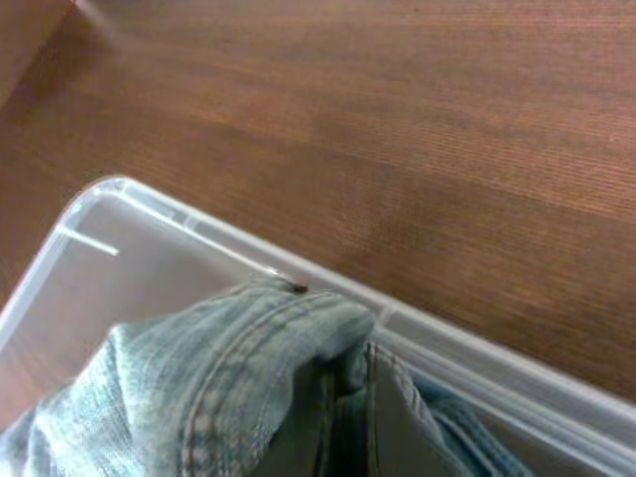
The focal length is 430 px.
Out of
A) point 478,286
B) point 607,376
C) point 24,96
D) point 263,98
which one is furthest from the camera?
point 24,96

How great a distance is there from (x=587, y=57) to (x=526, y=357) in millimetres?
184

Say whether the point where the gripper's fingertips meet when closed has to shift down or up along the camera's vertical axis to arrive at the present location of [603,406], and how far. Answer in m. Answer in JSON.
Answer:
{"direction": "down", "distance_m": 0.041}

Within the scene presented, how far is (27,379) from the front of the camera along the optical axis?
14.60 inches

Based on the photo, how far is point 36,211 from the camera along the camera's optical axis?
18.39 inches

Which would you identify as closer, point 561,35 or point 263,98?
point 561,35

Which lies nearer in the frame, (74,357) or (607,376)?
(607,376)

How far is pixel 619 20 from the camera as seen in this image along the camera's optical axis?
25.2 cm

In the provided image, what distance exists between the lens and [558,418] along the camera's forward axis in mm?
193

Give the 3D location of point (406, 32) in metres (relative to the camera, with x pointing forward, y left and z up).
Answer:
(0.326, -0.068, 0.158)

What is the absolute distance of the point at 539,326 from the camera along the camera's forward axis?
0.693 feet

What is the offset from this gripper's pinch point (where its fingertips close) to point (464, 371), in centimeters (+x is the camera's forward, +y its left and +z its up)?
(12.4, -7.3, -3.4)

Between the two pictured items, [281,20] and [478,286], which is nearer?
[478,286]

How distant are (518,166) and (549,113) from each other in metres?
0.039

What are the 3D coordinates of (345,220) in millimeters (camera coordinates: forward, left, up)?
(287, -18, 12)

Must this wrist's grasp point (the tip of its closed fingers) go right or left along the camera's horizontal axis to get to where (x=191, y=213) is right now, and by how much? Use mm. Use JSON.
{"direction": "left", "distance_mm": 106}

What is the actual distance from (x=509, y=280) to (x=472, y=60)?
15.8cm

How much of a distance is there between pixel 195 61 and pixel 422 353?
36.7cm

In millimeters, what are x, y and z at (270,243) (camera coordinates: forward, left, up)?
(308, 33, -3)

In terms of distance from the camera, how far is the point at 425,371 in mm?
228

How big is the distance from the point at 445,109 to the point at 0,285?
45.8cm

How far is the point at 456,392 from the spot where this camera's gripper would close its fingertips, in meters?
0.147

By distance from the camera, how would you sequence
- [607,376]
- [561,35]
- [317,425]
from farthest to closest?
1. [561,35]
2. [607,376]
3. [317,425]

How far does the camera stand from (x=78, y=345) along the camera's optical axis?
1.173 feet

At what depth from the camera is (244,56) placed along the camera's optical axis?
0.406 metres

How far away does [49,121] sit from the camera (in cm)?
53.3

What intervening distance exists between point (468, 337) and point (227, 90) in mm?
303
